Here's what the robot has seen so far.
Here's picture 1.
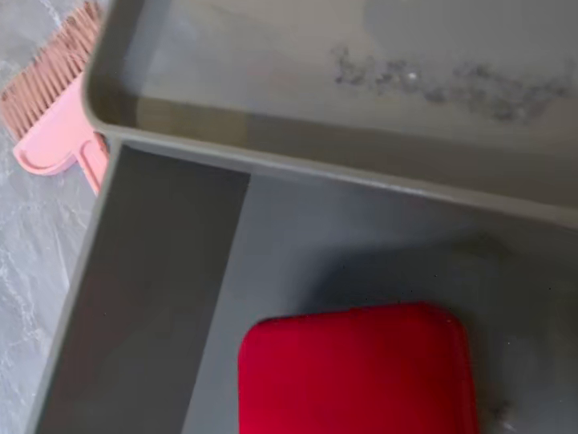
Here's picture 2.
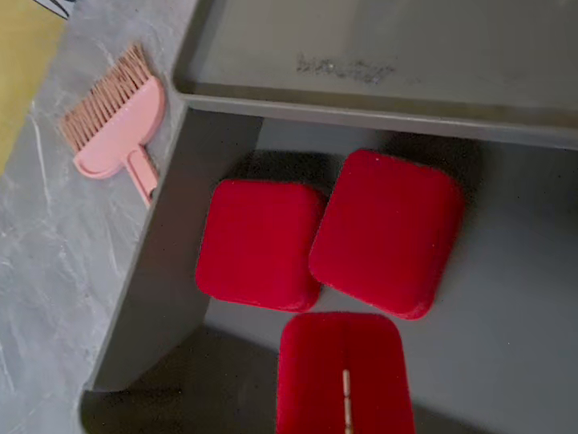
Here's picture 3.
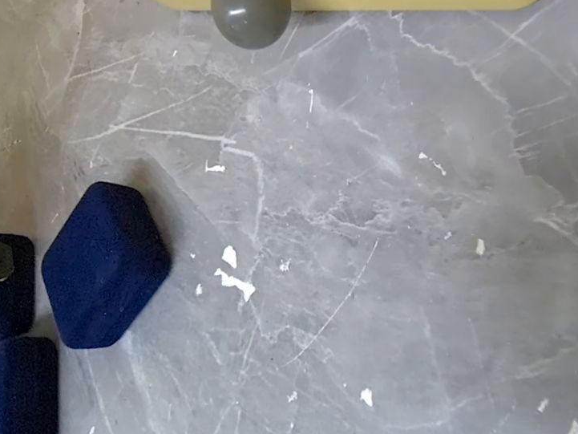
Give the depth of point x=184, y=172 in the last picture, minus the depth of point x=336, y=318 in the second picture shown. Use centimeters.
15.0 centimeters
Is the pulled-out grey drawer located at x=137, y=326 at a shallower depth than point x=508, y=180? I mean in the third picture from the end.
No
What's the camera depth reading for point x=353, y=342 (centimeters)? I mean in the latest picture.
About 18.8 centimeters
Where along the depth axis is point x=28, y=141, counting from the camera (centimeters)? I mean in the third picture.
About 36.2 centimeters
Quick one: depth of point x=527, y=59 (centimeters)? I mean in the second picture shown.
About 17.0 centimeters
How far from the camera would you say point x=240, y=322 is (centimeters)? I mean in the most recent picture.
About 22.3 centimeters
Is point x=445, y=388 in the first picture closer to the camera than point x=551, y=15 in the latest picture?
Yes
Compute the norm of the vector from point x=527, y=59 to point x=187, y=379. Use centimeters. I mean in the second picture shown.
About 20.3 centimeters
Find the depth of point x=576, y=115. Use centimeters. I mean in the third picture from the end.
About 8.1 centimeters
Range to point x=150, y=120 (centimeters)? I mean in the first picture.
About 12.3 centimeters
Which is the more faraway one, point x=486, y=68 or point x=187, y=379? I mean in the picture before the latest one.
Point x=187, y=379
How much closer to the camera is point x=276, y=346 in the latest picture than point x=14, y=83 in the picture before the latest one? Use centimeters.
52.1 centimeters
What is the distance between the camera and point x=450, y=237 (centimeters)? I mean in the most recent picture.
About 17.1 centimeters
